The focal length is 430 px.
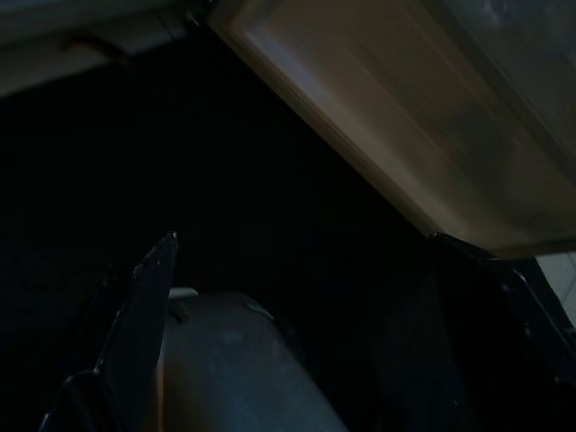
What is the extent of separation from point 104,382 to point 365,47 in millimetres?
513

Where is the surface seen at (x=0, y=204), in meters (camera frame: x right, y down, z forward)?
(-0.323, -0.013, 0.467)

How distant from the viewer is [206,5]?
56.0 centimetres

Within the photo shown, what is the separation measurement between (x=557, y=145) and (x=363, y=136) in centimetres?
23.7

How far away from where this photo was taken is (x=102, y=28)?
550mm

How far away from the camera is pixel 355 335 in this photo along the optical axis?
632 millimetres

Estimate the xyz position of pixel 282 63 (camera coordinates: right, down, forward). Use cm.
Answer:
(-0.7, -20.5, 56.5)

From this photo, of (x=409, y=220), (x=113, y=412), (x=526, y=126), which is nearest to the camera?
(x=113, y=412)

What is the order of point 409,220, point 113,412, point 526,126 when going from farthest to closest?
point 409,220 > point 526,126 > point 113,412

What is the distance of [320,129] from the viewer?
613 mm

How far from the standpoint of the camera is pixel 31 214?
480 millimetres

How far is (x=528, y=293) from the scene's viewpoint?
8.0 centimetres

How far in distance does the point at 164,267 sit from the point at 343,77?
0.509m

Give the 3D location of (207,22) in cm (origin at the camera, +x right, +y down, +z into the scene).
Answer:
(-11.1, -26.6, 57.5)

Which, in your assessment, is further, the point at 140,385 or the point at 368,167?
the point at 368,167

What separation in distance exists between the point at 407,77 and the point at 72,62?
0.426m

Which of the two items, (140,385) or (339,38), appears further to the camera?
(339,38)

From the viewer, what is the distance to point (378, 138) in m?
0.615

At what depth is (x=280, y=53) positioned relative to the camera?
22.07 inches

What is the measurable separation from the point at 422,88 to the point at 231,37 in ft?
0.842

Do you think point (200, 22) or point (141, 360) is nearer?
point (141, 360)

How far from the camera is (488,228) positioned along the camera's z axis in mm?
650

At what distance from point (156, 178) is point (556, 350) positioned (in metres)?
0.535
